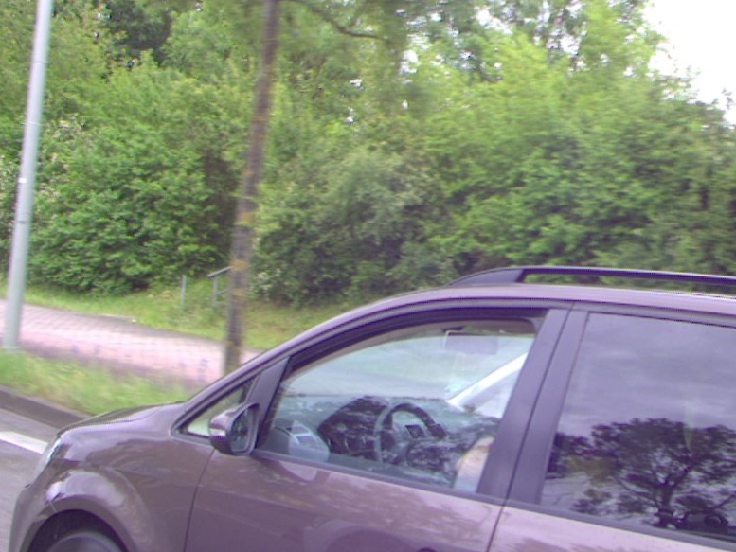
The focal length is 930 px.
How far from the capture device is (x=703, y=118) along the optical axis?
13852 millimetres

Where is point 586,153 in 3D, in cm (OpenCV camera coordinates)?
(354, -189, 1473)

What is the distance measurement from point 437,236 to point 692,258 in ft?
18.7

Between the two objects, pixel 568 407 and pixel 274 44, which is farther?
pixel 274 44

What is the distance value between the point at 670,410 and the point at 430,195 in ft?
53.8

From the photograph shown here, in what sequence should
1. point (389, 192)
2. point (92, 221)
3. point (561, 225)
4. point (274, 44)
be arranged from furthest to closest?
point (92, 221) > point (389, 192) > point (561, 225) > point (274, 44)

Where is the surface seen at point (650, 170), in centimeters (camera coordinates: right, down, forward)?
(443, -159, 1417)

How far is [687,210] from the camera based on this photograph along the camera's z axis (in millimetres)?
13084

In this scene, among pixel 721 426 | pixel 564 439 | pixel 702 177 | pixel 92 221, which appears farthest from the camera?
pixel 92 221

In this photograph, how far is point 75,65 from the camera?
30.0m

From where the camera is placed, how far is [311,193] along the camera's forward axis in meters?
18.8

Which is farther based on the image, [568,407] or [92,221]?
[92,221]

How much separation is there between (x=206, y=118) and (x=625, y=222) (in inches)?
465

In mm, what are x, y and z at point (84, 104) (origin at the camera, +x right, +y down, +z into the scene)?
(-7495, -4465, 27102)

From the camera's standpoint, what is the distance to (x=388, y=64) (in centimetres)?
923

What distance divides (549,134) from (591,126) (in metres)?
1.16

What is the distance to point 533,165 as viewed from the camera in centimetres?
1511

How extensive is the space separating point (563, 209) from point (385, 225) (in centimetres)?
346

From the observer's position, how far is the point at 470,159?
62.1 ft

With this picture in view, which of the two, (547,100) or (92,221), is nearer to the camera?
(547,100)

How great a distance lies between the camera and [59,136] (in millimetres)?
25907

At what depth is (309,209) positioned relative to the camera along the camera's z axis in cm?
2023

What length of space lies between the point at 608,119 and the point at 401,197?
15.1 feet
